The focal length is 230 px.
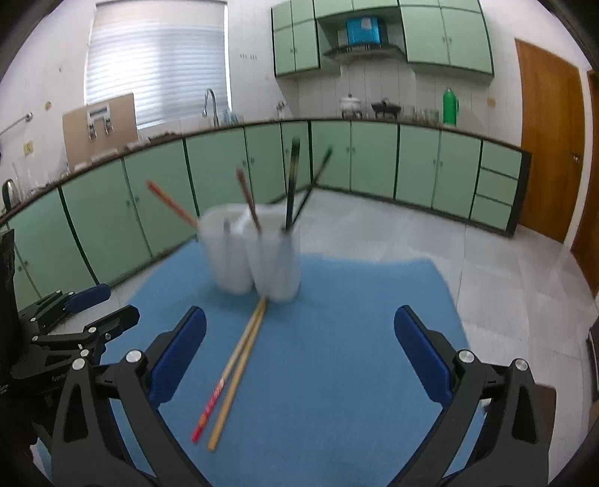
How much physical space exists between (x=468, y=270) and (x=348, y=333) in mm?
1247

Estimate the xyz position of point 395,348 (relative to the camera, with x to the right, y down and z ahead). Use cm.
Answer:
(12.1, 13.0, 25.3)

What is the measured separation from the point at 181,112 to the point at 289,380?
2.116 meters

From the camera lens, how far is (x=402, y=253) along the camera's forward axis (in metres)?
1.306

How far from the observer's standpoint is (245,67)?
180.7 cm

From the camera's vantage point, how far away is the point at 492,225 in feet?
4.609

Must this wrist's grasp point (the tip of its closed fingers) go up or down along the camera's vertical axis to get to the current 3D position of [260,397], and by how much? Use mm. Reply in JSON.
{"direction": "down", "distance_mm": 130}

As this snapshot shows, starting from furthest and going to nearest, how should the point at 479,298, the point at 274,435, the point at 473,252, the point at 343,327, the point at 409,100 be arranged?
the point at 409,100, the point at 473,252, the point at 479,298, the point at 343,327, the point at 274,435

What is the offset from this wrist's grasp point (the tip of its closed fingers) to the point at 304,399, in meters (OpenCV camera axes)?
(0.003, 0.129, 0.078)

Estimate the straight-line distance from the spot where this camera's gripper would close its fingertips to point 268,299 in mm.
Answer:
225

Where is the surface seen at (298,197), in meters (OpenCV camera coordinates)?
(-0.025, -0.460, 2.202)

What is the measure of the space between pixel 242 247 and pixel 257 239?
0.040 m

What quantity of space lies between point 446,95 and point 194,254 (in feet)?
6.426

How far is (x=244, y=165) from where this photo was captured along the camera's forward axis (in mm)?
1636

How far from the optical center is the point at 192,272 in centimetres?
41.0

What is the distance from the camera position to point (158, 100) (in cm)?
134.1

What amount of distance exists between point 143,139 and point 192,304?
1.385 meters

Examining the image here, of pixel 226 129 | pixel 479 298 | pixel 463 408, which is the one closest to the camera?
pixel 463 408

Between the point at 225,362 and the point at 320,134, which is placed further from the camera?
the point at 320,134

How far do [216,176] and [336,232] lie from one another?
930mm

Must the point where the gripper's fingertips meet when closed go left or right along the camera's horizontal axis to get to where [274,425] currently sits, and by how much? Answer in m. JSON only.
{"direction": "left", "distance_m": 0.027}

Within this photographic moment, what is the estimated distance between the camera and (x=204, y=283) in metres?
0.381

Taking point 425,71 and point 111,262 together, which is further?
point 425,71

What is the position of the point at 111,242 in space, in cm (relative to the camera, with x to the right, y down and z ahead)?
(-112.3, -1.5, 102.1)

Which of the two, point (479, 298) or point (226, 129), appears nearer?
point (479, 298)

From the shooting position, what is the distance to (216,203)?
1569 mm

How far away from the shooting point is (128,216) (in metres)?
1.080
